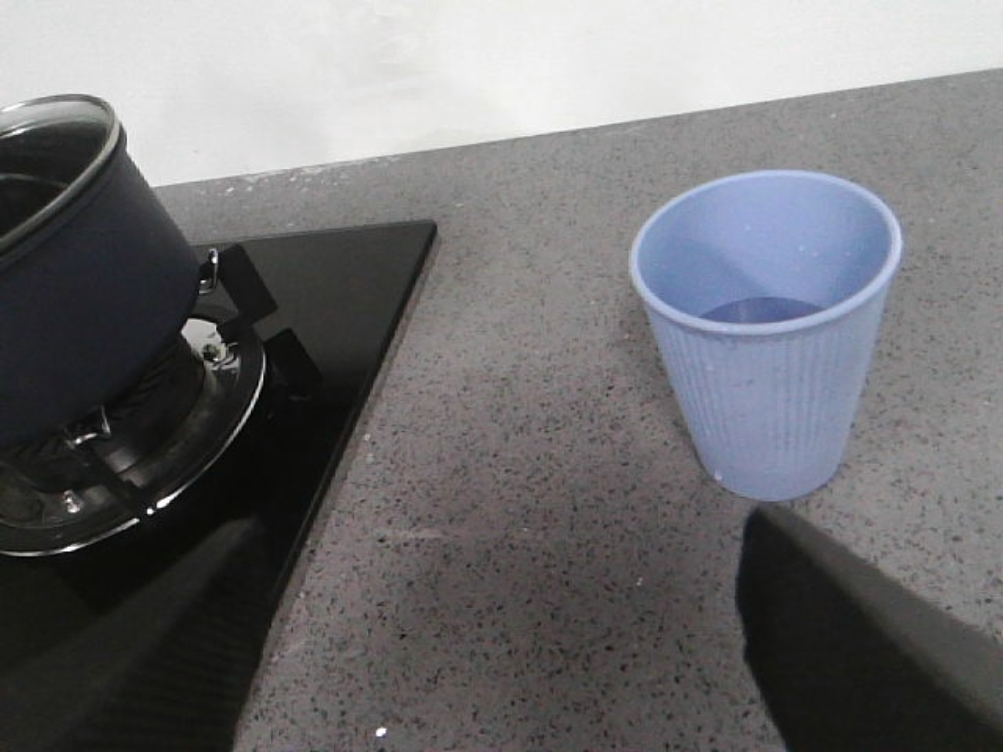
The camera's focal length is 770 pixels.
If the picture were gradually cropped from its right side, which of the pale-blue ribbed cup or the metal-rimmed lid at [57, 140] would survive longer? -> the metal-rimmed lid
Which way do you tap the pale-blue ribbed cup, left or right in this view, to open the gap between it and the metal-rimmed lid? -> right
